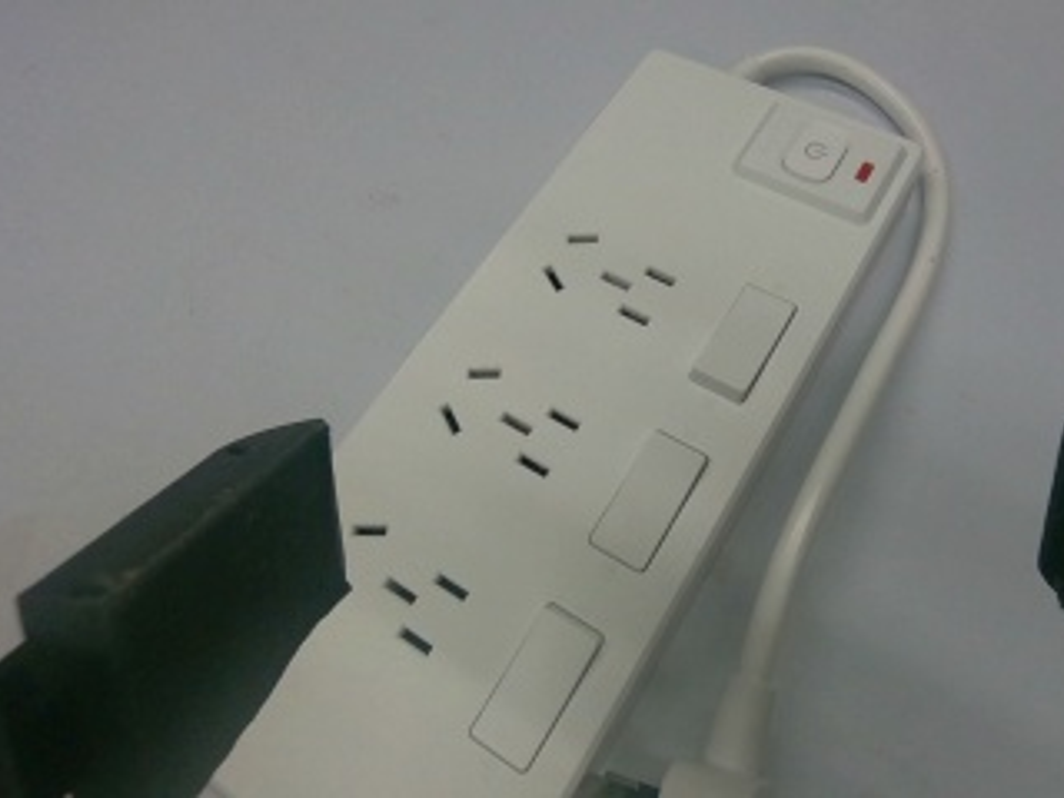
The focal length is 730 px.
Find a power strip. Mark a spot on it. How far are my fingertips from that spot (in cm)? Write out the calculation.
Where the fingertips would meet: pixel (677, 440), depth ≈ 11.2 cm
Power strip: pixel (550, 453), depth ≈ 16.2 cm
Forward = object depth - fingertip depth = 16.2 - 11.2 = 5.0 cm
Right of the fingertips ≈ -2.5 cm
Down from the fingertips ≈ 0.6 cm
Straight-line distance = sqrt(forward^2 + right^2 + down^2) = sqrt(5.0^2 + (-2.5)^2 + 0.6^2) = 5.6 cm
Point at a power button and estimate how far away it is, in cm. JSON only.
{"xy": [816, 154], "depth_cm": 18.7}
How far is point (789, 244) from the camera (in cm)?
18.0
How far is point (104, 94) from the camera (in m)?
0.259
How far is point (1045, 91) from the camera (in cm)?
22.4
